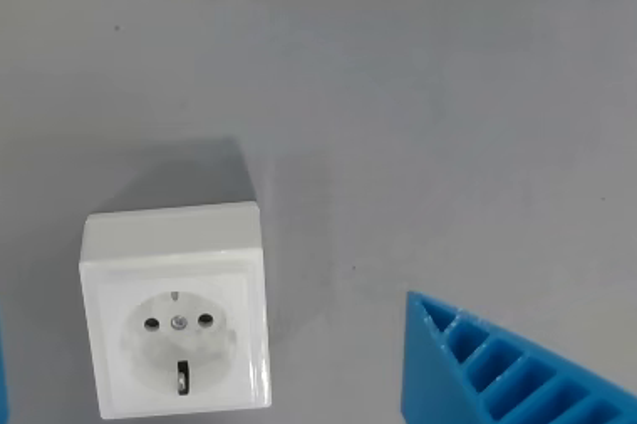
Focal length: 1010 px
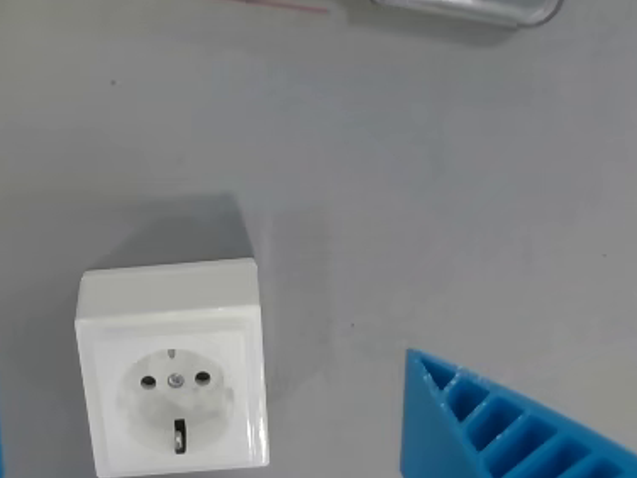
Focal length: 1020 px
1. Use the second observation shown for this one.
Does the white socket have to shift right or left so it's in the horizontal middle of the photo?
Right.
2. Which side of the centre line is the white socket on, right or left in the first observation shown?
Left.
